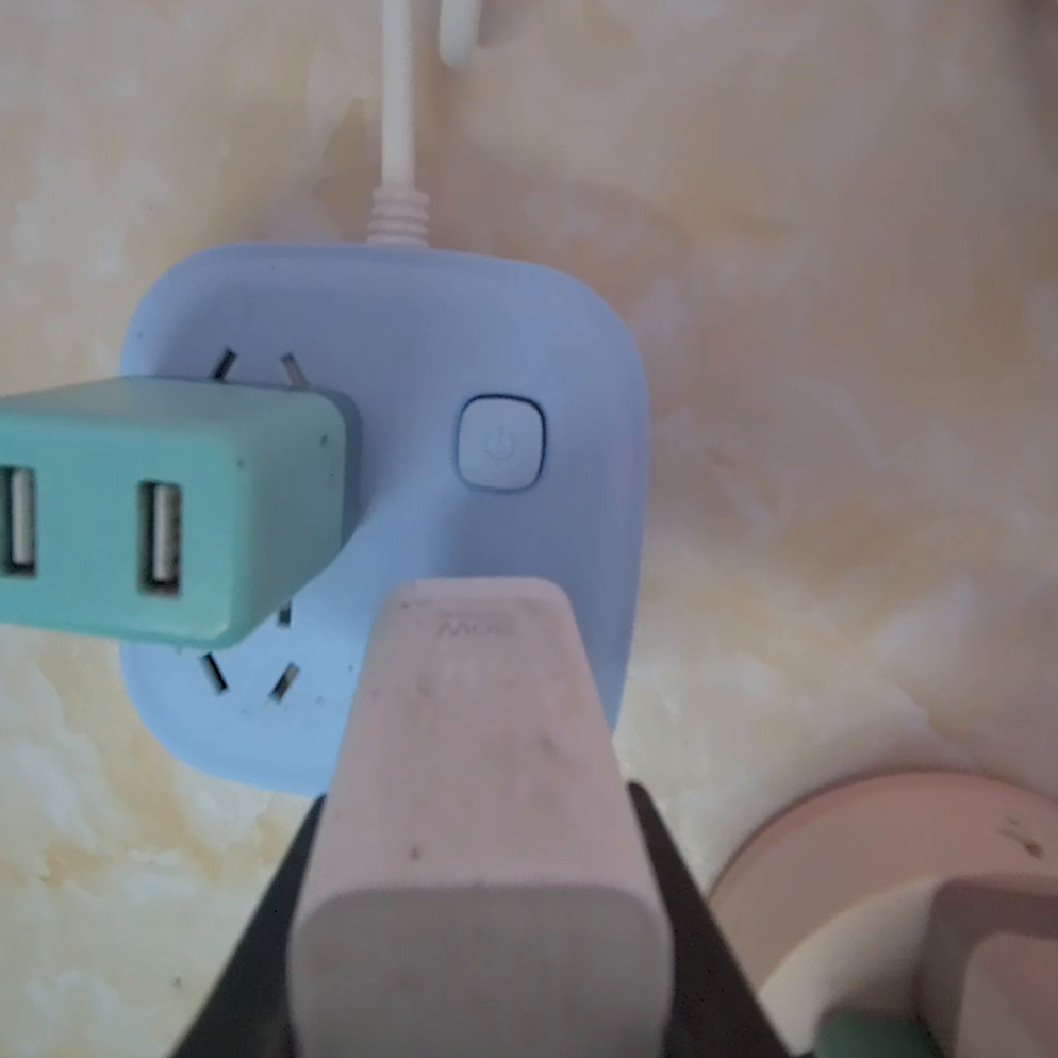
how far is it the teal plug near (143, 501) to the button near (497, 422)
5.8 cm.
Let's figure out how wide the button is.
1.5 cm.
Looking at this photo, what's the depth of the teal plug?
8.4 cm.
